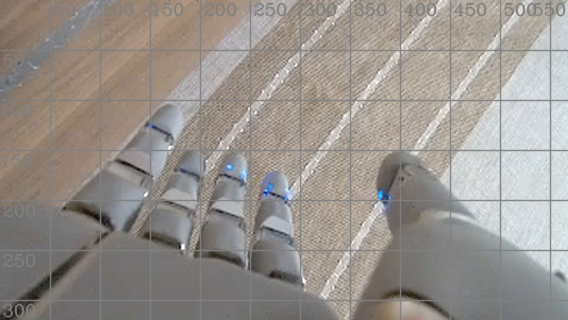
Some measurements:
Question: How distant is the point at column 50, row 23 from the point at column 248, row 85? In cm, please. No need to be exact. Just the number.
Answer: 34

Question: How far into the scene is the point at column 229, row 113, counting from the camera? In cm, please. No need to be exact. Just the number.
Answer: 53

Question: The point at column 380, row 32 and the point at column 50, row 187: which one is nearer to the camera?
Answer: point at column 50, row 187

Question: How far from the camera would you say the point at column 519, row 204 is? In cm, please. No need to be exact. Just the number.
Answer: 63

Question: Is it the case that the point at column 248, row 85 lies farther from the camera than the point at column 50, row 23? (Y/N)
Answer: Y.

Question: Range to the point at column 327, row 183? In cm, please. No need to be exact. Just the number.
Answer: 55

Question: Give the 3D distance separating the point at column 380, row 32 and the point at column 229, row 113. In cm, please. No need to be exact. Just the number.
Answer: 28

